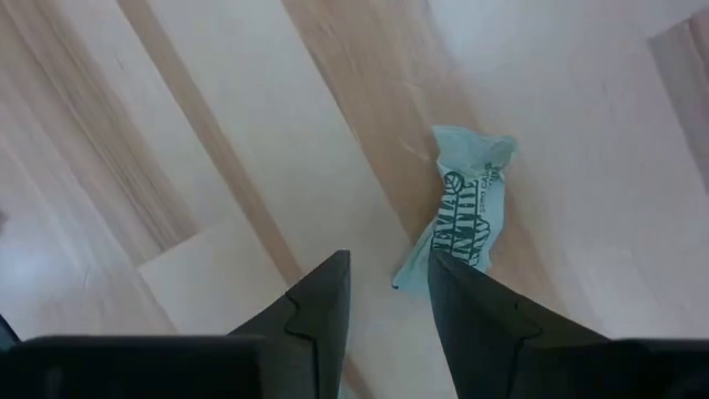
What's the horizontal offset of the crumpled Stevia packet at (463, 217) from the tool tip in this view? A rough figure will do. Something like 2 centimeters to the right.
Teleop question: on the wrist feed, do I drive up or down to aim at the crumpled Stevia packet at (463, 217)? I'd say up.
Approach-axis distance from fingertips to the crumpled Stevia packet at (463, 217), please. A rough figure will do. Something like 1 centimeter.
